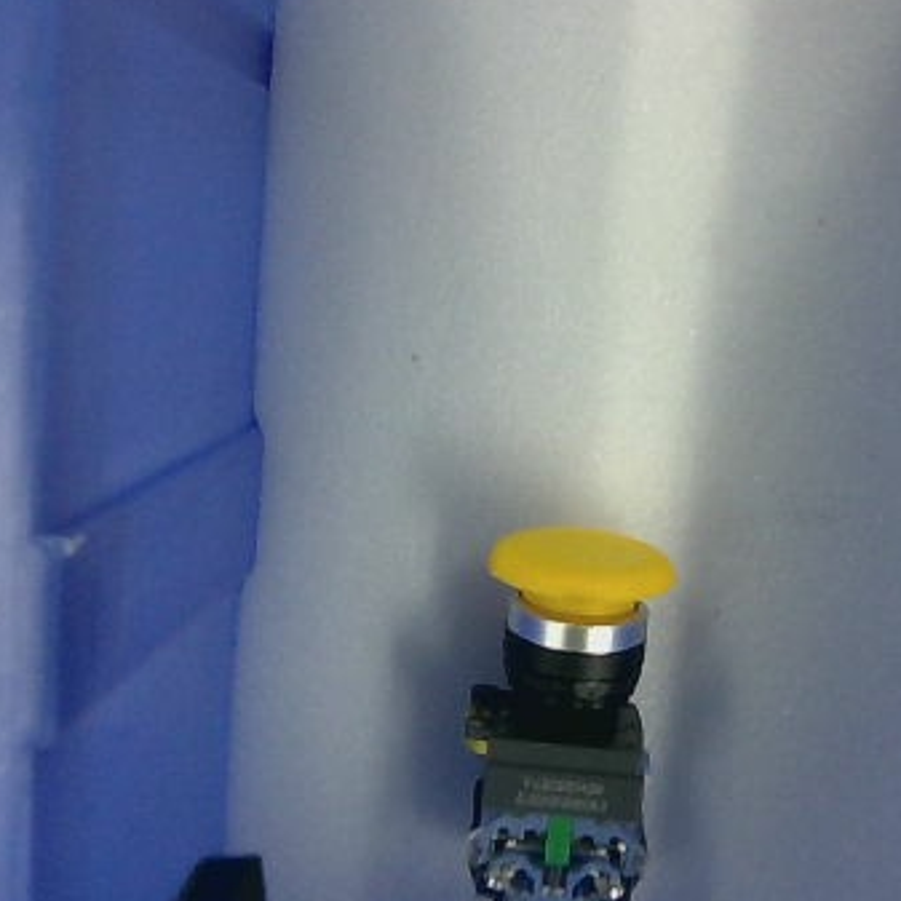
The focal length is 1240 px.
1. Would the white foam be cut away before the middle if you cropped the photo bit by bit from its right side?
yes
2. Relative to the white foam, is steering to the right a move away from or toward it?
toward
